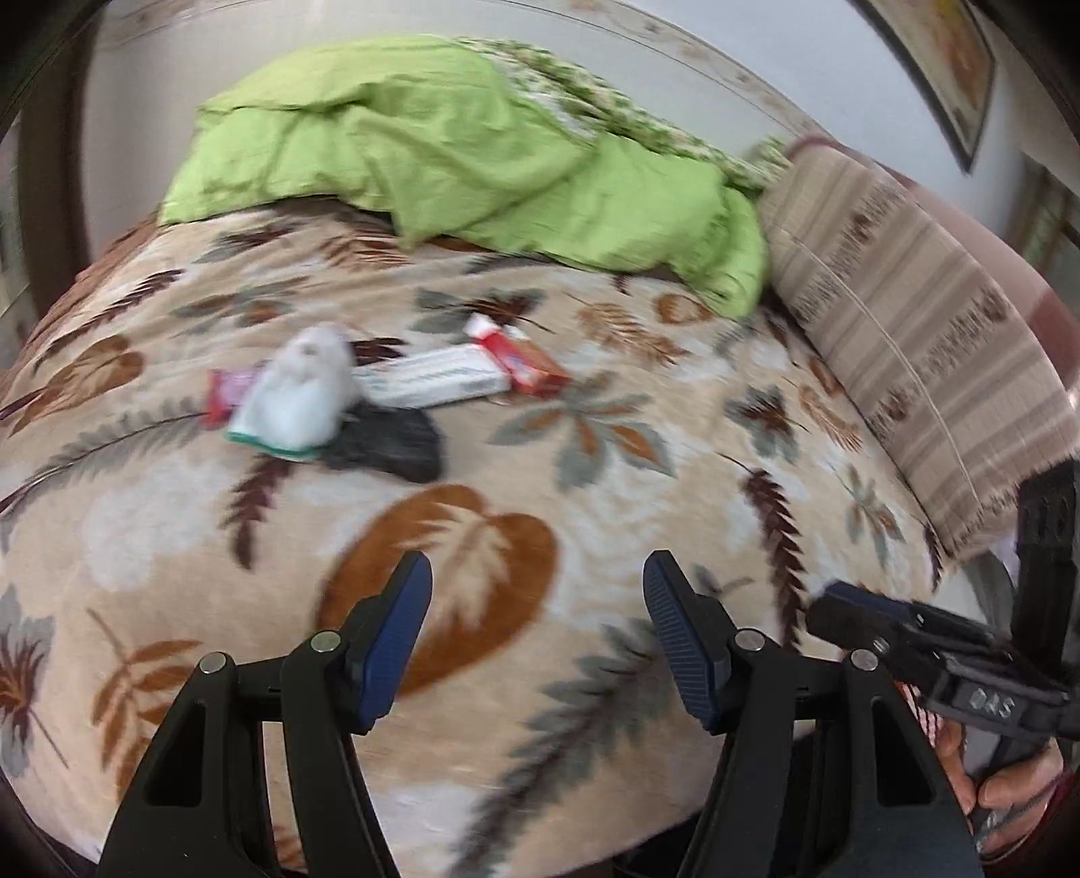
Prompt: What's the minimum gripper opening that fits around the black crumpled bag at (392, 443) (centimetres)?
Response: 3.9 centimetres, roughly.

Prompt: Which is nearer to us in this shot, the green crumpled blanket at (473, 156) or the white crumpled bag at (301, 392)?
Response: The white crumpled bag is nearer the lens.

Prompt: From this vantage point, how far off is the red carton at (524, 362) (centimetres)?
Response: Somewhere near 32.3 centimetres.

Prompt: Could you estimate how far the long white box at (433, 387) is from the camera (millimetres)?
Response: The camera is 293 millimetres from the long white box at (433, 387).

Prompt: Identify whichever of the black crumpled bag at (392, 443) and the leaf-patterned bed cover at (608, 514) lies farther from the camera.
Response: The leaf-patterned bed cover, by depth.

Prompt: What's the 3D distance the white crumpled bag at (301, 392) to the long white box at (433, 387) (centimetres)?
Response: It's about 10.0 centimetres.

